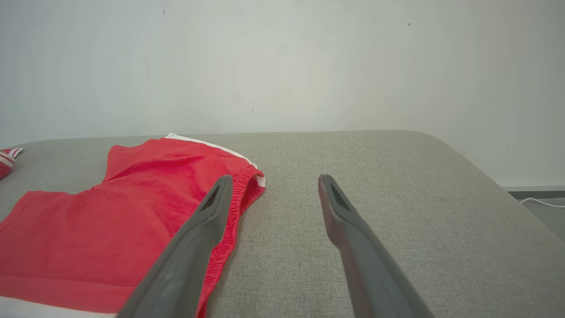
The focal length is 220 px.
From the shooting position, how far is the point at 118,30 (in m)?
0.498

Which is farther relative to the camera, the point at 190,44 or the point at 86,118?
the point at 86,118

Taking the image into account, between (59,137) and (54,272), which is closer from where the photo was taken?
(54,272)

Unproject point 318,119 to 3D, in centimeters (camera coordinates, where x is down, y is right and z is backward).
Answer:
(-10.7, 10.3, -59.5)

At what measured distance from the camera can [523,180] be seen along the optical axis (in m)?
0.674

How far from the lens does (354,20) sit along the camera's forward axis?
1.565 ft

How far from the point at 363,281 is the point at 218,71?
572 mm

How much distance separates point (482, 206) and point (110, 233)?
0.444m

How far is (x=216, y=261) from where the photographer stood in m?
0.190

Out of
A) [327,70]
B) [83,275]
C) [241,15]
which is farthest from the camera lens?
[327,70]

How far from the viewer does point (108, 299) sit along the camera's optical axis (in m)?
0.162

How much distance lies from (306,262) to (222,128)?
0.491 metres

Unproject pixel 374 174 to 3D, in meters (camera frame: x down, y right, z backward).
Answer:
(0.023, 0.136, -0.317)

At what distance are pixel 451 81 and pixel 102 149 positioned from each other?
79.7 centimetres

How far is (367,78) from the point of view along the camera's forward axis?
53.8cm

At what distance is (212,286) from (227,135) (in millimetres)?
318

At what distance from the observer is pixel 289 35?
0.495 m

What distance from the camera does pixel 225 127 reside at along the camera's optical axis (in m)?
0.617

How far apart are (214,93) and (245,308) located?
0.510 metres

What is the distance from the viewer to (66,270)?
0.201 m

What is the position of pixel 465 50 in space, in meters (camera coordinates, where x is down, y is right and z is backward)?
(-0.256, 0.439, -0.495)

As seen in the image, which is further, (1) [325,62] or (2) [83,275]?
(1) [325,62]

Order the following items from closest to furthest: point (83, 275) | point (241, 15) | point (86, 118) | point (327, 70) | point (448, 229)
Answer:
point (83, 275) < point (448, 229) < point (241, 15) < point (327, 70) < point (86, 118)
